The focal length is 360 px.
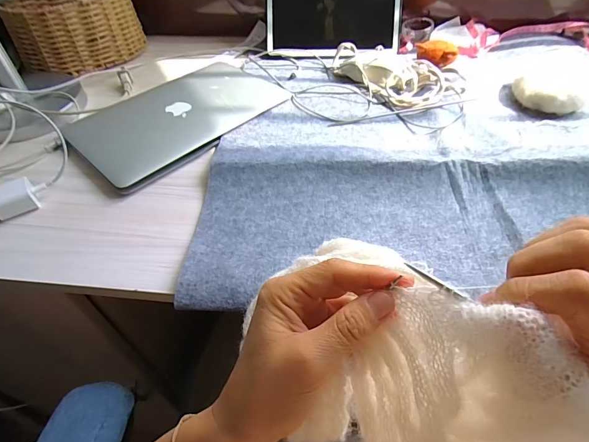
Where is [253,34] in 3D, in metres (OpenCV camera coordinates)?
(-0.085, -0.383, 0.769)

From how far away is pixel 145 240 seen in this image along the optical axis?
40.8 cm

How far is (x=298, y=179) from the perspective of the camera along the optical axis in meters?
0.451

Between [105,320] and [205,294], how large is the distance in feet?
0.797

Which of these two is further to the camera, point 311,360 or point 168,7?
point 168,7

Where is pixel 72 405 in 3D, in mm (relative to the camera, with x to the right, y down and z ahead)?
(-232, 192, 366)

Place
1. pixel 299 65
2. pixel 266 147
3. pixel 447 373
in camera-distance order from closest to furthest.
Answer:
pixel 447 373 → pixel 266 147 → pixel 299 65

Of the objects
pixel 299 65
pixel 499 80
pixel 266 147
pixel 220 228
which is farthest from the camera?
pixel 299 65

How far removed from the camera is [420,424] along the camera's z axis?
18.8 cm

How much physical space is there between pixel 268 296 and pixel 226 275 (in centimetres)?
16.1

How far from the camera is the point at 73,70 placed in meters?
0.674

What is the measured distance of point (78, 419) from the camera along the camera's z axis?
35.9cm

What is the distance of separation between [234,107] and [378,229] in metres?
0.303

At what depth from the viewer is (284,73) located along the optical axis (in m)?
0.642

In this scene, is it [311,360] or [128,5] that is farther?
[128,5]

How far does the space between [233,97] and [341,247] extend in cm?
36.3

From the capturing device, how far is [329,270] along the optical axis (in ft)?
0.641

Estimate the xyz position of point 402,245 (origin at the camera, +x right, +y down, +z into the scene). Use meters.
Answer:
(0.114, 0.026, 0.382)

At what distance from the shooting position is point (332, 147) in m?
0.478

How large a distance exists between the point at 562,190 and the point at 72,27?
0.778 meters

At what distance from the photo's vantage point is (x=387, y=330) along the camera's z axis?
0.628 feet

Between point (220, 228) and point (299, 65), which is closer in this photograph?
point (220, 228)

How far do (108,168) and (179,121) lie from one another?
0.412ft
